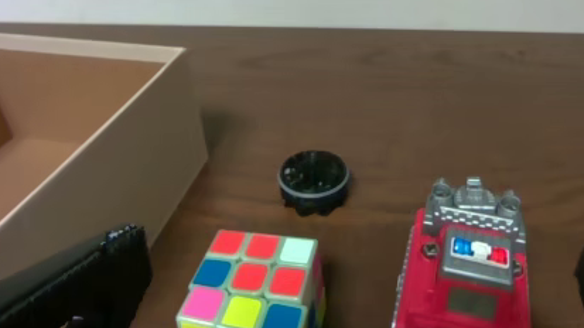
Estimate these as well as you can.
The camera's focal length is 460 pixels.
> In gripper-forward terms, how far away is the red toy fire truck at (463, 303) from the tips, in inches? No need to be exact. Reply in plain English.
Moving straight along its axis, the tool tip reaches the level of the red toy fire truck at (463, 303) after 3 inches.
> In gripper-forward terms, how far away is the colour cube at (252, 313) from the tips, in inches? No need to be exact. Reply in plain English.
Moving straight along its axis, the tool tip reaches the level of the colour cube at (252, 313) after 3 inches.
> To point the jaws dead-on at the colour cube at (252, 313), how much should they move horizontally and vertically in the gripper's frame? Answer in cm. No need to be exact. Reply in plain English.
The alignment correction needed for the colour cube at (252, 313) in the tool frame is 5 centimetres to the left and 10 centimetres down.
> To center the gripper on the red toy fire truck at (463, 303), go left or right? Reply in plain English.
In the photo, the red toy fire truck at (463, 303) is found to the right of the gripper.
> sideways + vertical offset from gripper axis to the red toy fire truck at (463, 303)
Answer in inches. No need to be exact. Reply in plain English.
To line the gripper up with the red toy fire truck at (463, 303) in its own frame, it should move 2 inches to the right and 4 inches down.
